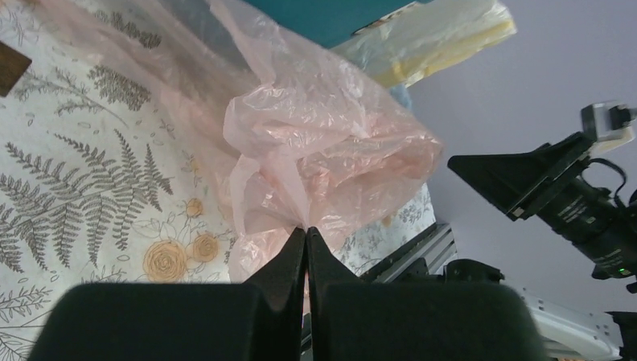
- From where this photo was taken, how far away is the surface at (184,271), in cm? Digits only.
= 30.5
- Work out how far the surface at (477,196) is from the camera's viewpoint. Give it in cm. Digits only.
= 81.7
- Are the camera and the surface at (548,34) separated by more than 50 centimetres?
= Yep.
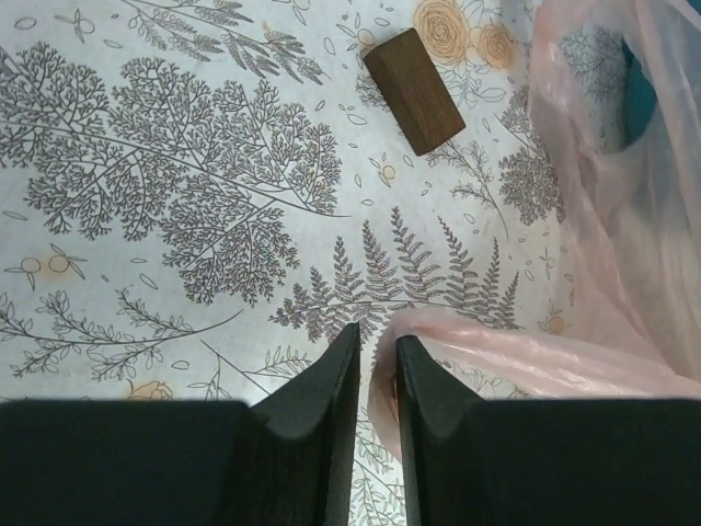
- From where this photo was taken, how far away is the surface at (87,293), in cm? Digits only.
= 19.8
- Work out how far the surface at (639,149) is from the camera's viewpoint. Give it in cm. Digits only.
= 31.2
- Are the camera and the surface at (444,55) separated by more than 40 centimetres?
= Nope.
